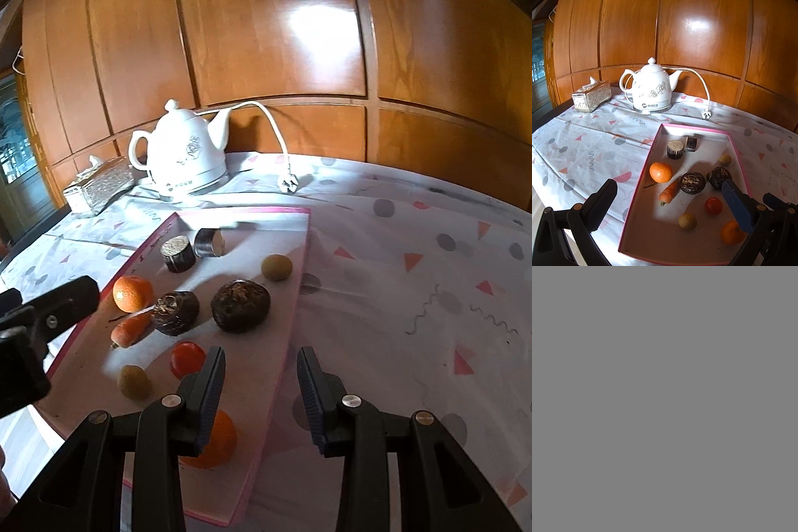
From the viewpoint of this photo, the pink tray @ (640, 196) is 7.3in away.
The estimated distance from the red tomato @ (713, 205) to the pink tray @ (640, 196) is 4.7in.
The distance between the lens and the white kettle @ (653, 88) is 15.7in.
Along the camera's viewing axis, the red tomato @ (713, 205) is 6.0in out.
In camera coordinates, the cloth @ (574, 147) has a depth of 11.3in.
